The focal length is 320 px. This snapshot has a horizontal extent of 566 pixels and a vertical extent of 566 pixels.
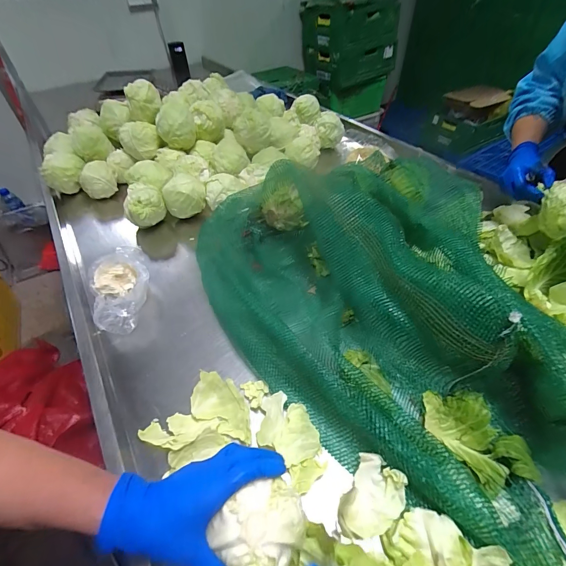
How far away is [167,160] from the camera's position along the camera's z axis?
0.956 m

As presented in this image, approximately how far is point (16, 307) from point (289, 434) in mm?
1889

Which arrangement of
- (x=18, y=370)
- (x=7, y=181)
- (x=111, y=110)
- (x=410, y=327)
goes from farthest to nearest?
(x=7, y=181) > (x=18, y=370) > (x=111, y=110) > (x=410, y=327)

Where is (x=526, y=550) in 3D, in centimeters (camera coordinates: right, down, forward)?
(28.2, 30.9, 37.1)

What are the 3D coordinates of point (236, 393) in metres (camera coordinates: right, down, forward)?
(-0.074, 0.176, 0.509)

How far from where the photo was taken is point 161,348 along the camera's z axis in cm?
62.7

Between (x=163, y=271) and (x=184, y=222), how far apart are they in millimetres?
204

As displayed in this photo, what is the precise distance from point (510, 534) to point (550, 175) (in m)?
0.660

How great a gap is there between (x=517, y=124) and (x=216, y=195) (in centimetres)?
81.3

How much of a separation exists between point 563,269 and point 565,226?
0.084 metres

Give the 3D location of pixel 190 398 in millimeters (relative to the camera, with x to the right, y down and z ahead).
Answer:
(-151, 187, 519)

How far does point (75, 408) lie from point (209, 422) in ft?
3.125

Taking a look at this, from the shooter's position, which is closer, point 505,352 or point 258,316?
point 505,352

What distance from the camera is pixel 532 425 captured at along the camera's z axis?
0.464m

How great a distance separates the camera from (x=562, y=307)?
59.8 cm

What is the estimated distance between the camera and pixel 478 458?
1.470ft

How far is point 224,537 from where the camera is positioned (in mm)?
312

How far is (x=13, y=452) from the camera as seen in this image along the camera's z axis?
303 mm

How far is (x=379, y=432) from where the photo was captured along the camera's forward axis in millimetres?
415

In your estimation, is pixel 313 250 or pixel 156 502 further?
pixel 313 250

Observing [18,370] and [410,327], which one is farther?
[18,370]

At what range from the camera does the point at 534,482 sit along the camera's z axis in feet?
1.301

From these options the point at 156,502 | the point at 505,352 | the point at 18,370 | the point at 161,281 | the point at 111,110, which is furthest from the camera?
the point at 18,370
